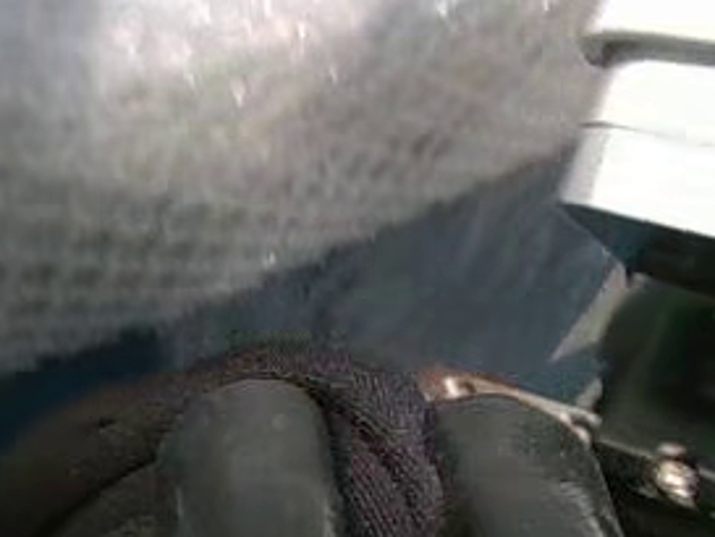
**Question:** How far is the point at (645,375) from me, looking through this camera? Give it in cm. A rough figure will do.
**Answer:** 14 cm.

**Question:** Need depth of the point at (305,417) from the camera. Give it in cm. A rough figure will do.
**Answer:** 9 cm.

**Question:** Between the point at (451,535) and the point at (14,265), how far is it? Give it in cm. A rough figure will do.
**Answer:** 9 cm.

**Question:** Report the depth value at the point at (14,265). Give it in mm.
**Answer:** 141 mm.

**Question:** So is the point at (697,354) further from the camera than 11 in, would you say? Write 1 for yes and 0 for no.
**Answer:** 0

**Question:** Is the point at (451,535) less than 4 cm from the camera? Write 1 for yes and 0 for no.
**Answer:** 0

